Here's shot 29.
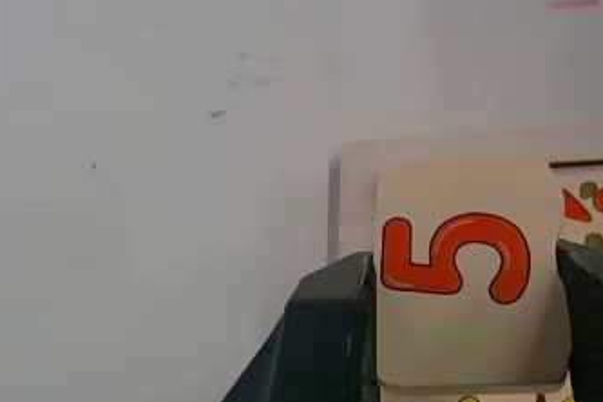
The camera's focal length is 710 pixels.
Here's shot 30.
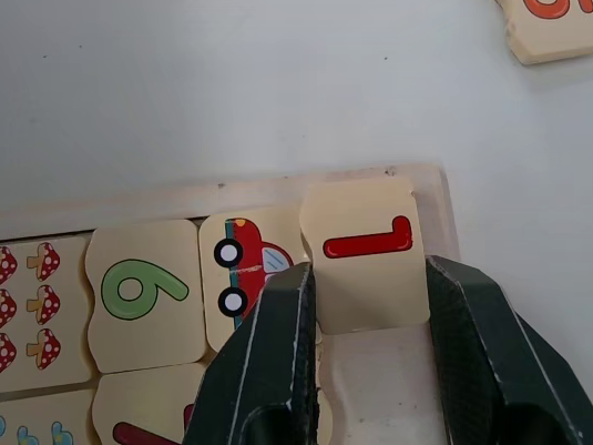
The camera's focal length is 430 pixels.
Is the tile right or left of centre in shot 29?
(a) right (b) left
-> a
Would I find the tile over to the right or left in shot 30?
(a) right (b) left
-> b
